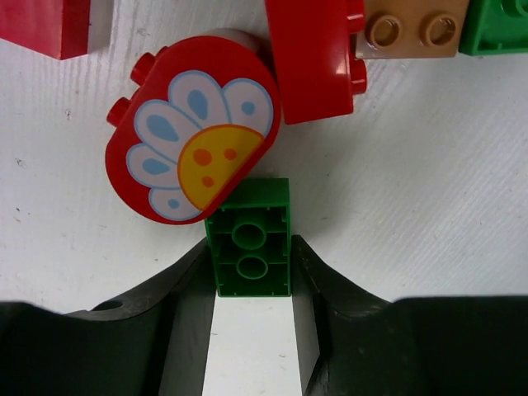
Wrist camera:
[request] After the red plastic brick seen at (52, 28) and the green studded plastic brick seen at (248, 230) trade places, the green studded plastic brick seen at (248, 230) ends up on which side of where it started in the image, right or left?
[reply] left
[request] Compared with the left side of the image, does the right side show more or less of the green lego brick seen at (496, 25)?
[reply] more
[request] Counting items across the picture from one side, which side, right or left, should you count from for the green lego brick seen at (496, 25) to be counted after the red plastic brick seen at (52, 28)?
[reply] left
[request] Which has less clearance from the photo's bottom edge, the red plastic brick seen at (52, 28) or the green studded plastic brick seen at (248, 230)?
[reply] the green studded plastic brick
